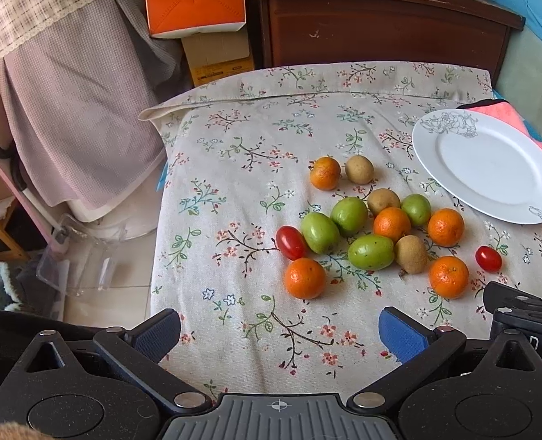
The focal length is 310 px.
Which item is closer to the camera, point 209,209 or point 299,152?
point 209,209

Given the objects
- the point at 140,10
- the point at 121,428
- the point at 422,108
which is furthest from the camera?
the point at 140,10

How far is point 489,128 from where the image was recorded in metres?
0.323

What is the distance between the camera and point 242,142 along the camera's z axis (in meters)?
0.343

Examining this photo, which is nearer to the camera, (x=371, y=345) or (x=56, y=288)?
(x=371, y=345)

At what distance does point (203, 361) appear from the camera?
0.194 meters

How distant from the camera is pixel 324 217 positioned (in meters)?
0.237

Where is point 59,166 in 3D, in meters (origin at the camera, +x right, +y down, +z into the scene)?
(-0.391, -0.103, 0.462)

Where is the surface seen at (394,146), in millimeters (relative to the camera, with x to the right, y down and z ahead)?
(139, -85, 322)

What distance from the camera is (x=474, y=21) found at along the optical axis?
1.141ft

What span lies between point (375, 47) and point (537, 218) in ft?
1.121

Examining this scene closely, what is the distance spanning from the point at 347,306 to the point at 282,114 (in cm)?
26.5

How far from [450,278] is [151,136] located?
0.548 meters

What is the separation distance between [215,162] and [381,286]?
213 millimetres

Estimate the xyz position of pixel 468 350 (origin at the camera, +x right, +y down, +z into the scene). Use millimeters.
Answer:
(62, 41, 75)

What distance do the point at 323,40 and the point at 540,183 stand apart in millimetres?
358

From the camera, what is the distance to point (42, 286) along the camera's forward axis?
531 millimetres

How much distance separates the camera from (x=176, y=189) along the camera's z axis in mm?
309

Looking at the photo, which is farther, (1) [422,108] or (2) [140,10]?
(2) [140,10]

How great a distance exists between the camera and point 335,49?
1.345 feet

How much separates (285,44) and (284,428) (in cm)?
46.7

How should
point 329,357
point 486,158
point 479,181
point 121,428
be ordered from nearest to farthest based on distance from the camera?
point 121,428, point 329,357, point 479,181, point 486,158

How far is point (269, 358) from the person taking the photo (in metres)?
0.193
